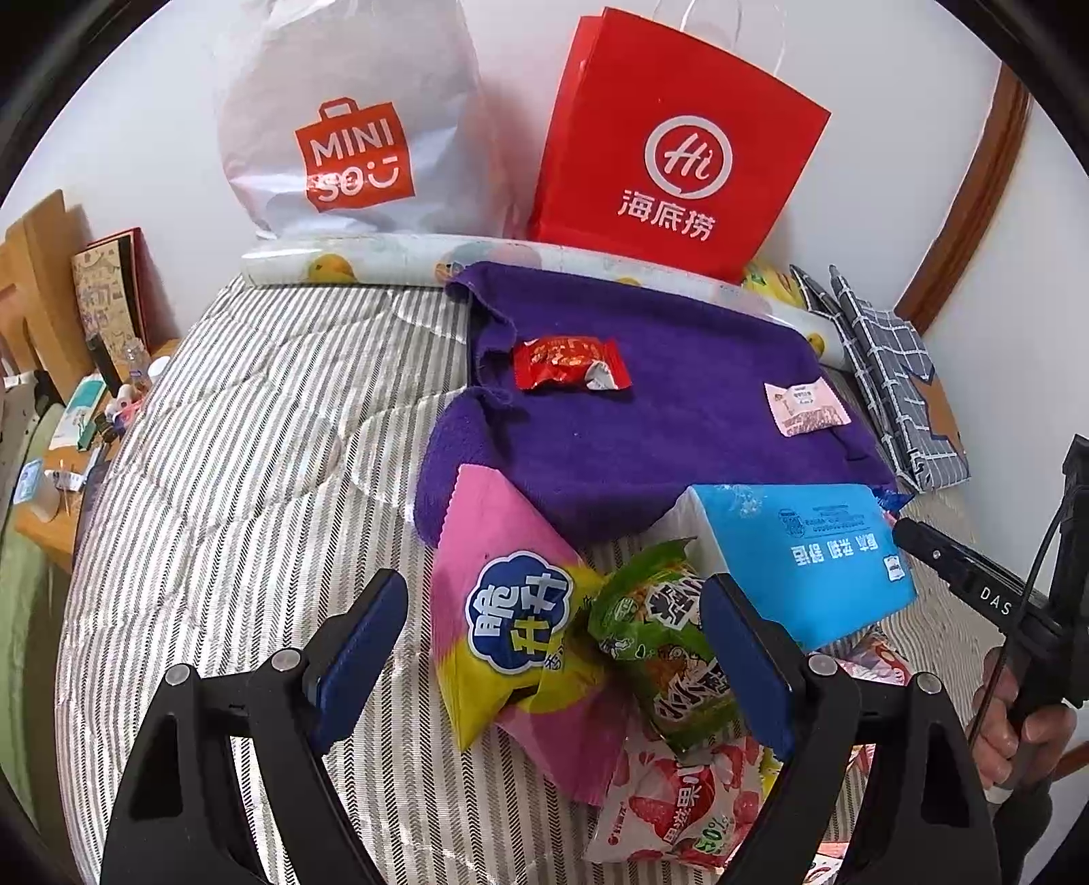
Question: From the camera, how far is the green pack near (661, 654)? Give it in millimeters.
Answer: 122

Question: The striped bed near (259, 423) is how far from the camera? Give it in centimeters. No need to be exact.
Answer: 21

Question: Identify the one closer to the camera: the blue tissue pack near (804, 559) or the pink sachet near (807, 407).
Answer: blue tissue pack

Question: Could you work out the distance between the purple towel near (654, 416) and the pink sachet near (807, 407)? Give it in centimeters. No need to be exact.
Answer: 16

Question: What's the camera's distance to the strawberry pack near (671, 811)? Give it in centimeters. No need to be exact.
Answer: 11

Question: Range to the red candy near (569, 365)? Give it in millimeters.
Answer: 249

